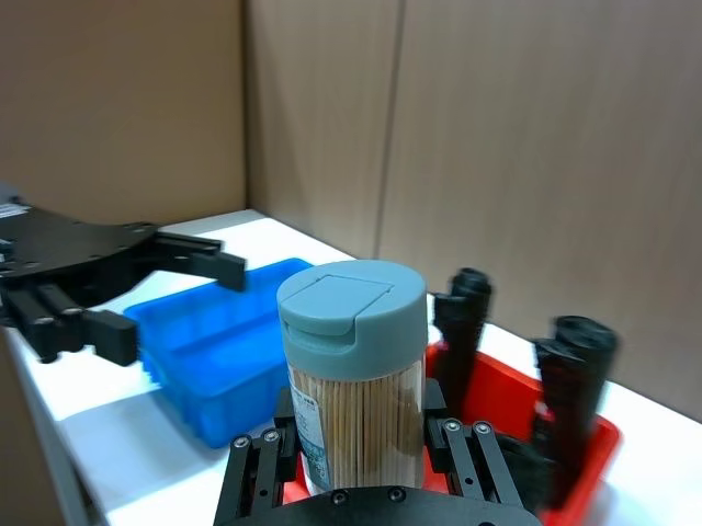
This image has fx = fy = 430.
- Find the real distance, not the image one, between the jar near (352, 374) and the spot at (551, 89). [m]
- Approx. 0.497 m
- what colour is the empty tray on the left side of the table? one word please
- blue
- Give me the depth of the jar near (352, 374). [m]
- Approx. 0.120 m
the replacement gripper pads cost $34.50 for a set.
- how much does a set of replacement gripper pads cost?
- a set of replacement gripper pads costs $34.50.
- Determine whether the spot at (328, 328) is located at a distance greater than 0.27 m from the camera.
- No
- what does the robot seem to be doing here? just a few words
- picking up a toothpick container
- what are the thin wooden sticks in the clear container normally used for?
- they look like toothpicks, which are normally used for cleaning between your teeth.
